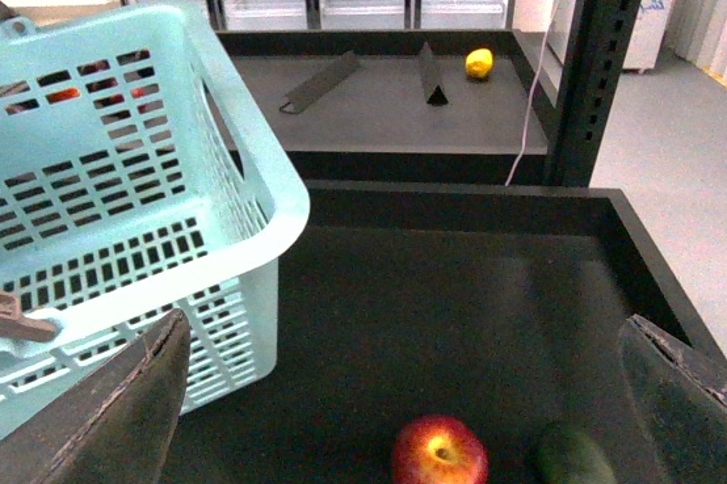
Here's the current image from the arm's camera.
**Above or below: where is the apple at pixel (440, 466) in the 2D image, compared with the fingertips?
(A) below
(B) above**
(A) below

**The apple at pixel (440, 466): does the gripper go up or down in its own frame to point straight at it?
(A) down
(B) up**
(A) down

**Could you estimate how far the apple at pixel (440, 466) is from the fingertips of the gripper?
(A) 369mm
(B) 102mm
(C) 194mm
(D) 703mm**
(A) 369mm

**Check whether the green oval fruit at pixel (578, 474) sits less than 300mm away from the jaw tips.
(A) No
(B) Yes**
(A) No

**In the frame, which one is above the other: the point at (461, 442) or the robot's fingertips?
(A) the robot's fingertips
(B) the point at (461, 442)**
(A) the robot's fingertips

